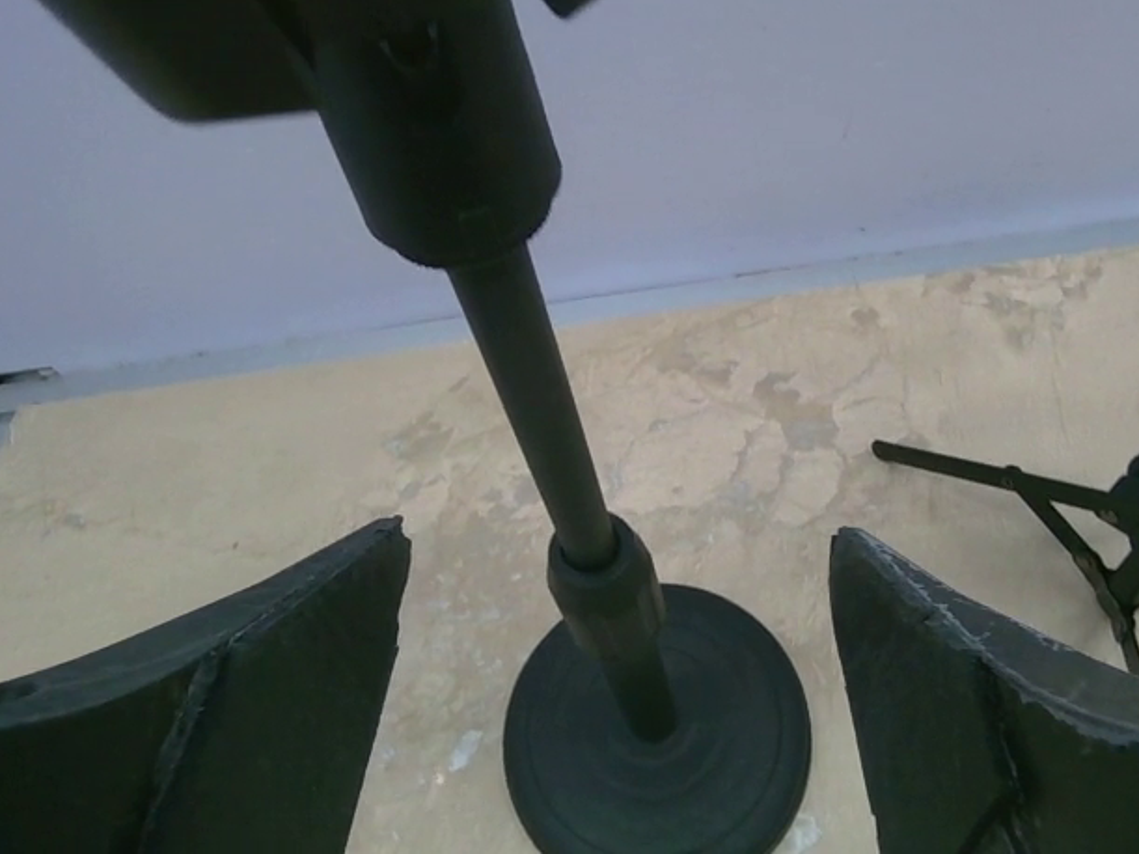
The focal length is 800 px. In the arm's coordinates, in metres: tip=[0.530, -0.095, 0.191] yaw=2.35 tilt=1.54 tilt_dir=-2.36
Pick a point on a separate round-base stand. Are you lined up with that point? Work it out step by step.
Separate round-base stand: at (696, 793)
Going straight down, the gripper lands at: (618, 544)
Gap right in the picture: about 0.004 m
Gap up in the picture: about -0.004 m
Picture right, in the arm's axes = (cos(yaw), sin(yaw)) = (cos(2.35), sin(2.35)) = (-0.703, 0.711)
Picture up, in the arm's axes = (-sin(yaw), cos(yaw)) = (-0.711, -0.703)
Move = gap right * picture right + gap up * picture up = 0.004 * (-0.703, 0.711) + (-0.004) * (-0.711, -0.703) = (0.000, 0.006) m
Goal = tip + move = (0.530, -0.095) + (0.000, 0.006) = (0.530, -0.089) m
Length of the move = sqrt(0.000^2 + 0.006^2) = 0.006 m
Lined up (within 0.02 m)? 0.006 < 0.02, so yes
